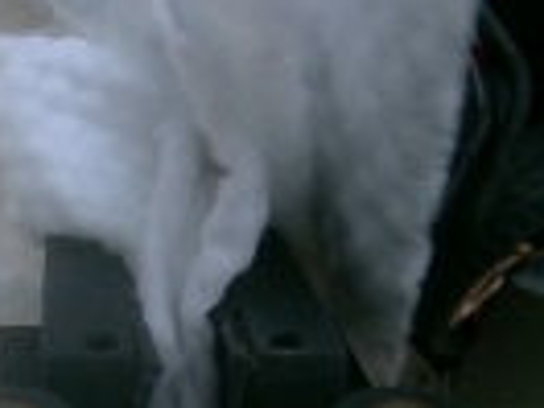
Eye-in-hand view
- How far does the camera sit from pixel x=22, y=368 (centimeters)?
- 8.2 cm
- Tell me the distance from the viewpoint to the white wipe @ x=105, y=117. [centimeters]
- 9.9 cm
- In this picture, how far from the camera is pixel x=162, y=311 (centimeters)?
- 9.0 cm
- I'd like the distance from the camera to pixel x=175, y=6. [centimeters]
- 9.8 cm
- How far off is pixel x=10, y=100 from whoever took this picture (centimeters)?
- 9.7 cm
